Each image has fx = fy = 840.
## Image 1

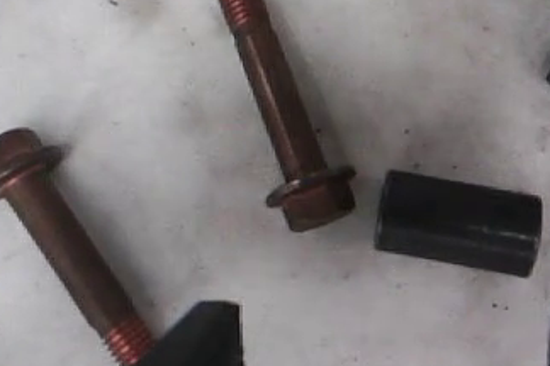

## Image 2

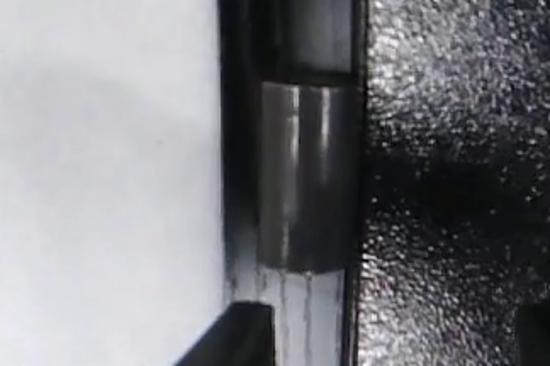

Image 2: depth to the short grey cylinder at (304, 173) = 5.8 inches.
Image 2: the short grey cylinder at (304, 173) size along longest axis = 1.3 inches.
